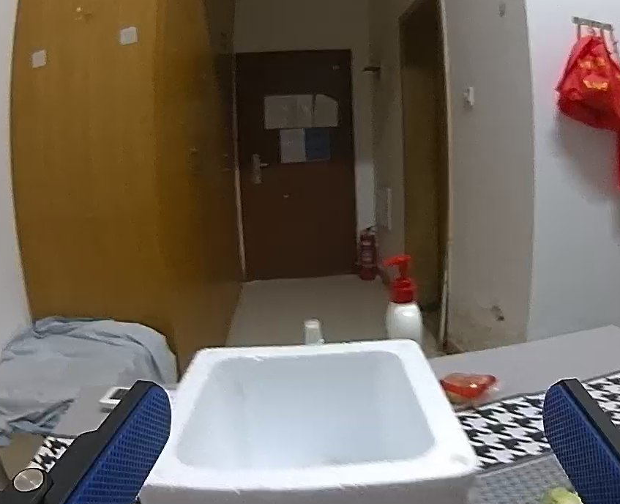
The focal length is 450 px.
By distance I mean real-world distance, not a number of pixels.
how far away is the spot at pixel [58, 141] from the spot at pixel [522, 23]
1.69 m.
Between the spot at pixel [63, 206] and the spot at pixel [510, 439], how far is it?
1.52 m.
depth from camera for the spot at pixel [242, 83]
3.80 m.
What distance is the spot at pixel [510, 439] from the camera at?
0.44 m.
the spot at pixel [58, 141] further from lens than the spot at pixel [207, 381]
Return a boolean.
True
